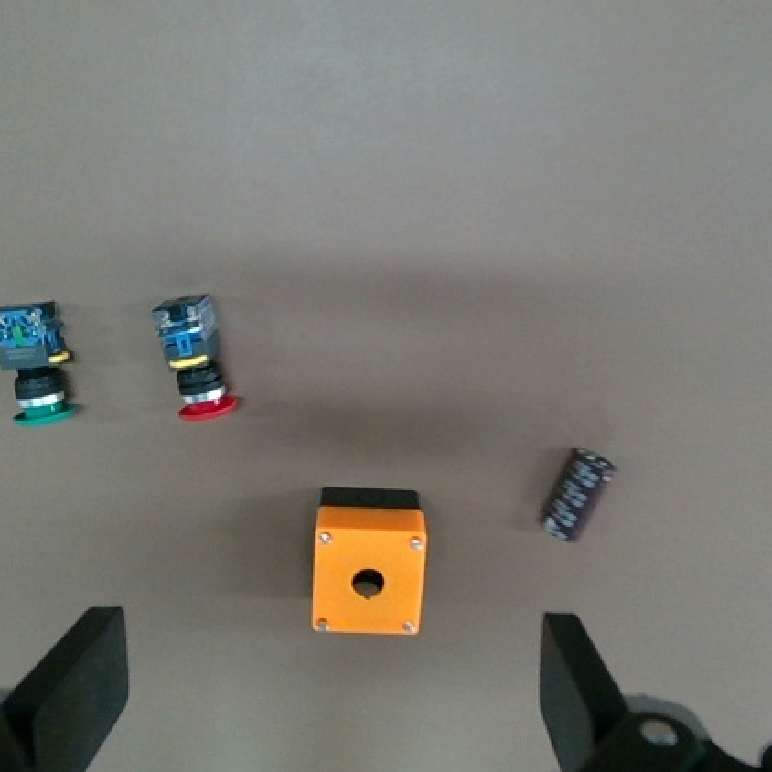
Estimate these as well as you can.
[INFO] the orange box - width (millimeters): 71
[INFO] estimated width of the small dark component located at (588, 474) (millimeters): 31
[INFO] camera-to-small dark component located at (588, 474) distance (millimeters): 489
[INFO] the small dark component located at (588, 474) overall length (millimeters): 66
